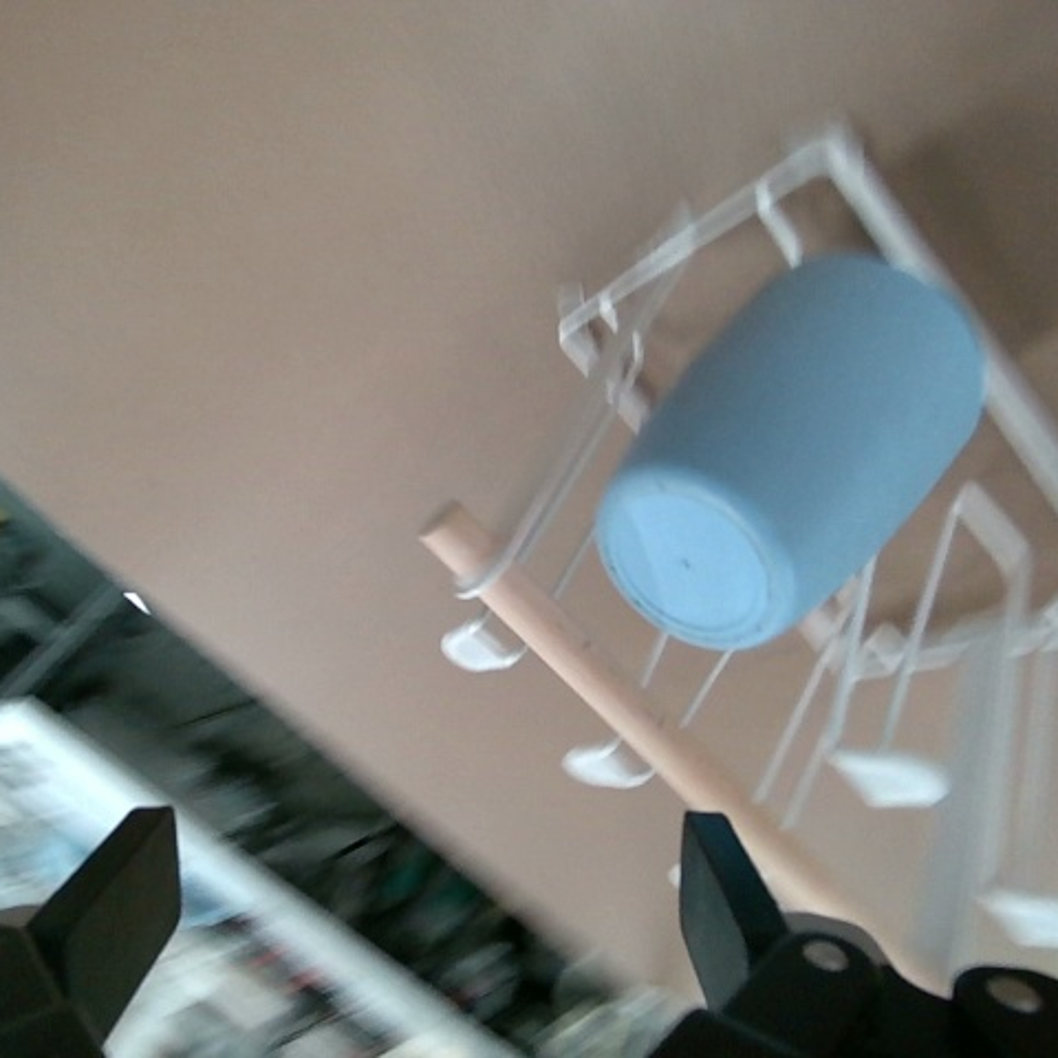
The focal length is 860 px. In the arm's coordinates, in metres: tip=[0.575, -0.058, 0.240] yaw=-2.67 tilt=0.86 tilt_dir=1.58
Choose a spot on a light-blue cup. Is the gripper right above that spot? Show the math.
Light-blue cup: pixel (787, 450)
Spot straight below the gripper: (759, 262)
Gap right in the image ≈ 0.035 m
Gap up in the image ≈ 0.040 m, ignoring height (the point only appears below the landing spot because of the viewpoint)
Image right, in the arm's axes = (cos(yaw), sin(yaw)) = (cos(-2.67), sin(-2.67)) = (-0.891, -0.454)
Image up, in the arm's axes = (-sin(yaw), cos(yaw)) = (0.454, -0.891)
Move = gap right × image right + gap up × image up = 0.035 × (-0.891, -0.454) + 0.040 × (0.454, -0.891) = (-0.013, -0.052) m
Target = tip + move = (0.575, -0.058) + (-0.013, -0.052) = (0.562, -0.110) m
Length of the move = √((-0.013)² + (-0.052)²) = 0.054 m
Lined up (within 0.02 m)? 0.054 ≥ 0.02, so no
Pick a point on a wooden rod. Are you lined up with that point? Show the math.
Wooden rod: pixel (594, 677)
Spot straight below the gripper: (759, 262)
Gap right in the image ≈ 0.007 m, ignoring height (the point only appears left of the landing spot because of the viewpoint)
Gap up in the image ≈ -0.027 m
Image right, in the arm's axes = (cos(yaw), sin(yaw)) = (cos(-2.67), sin(-2.67)) = (-0.891, -0.454)
Image up, in the arm's axes = (-sin(yaw), cos(yaw)) = (0.454, -0.891)
Move = gap right × image right + gap up × image up = 0.007 × (-0.891, -0.454) + (-0.027) × (0.454, -0.891) = (-0.018, 0.021) m
Target = tip + move = (0.575, -0.058) + (-0.018, 0.021) = (0.557, -0.037) m
Length of the move = √((-0.018)² + 0.021²) = 0.028 m
Lined up (within 0.02 m)? 0.028 ≥ 0.02, so no
